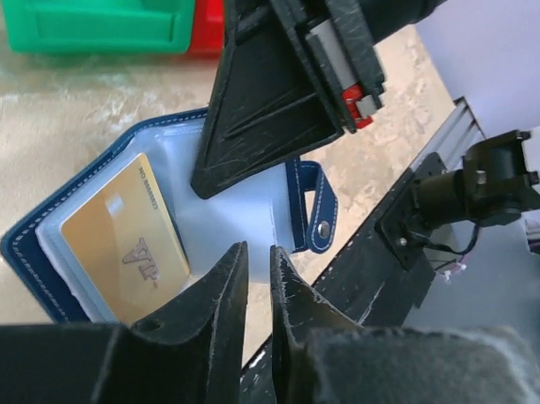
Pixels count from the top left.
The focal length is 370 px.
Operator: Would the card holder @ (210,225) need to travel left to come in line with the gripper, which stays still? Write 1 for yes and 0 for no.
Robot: 0
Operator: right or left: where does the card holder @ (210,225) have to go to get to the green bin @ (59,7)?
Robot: left
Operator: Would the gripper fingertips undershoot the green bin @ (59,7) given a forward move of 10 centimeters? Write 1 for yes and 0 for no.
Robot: 1
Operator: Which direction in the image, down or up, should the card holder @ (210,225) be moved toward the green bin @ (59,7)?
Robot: up
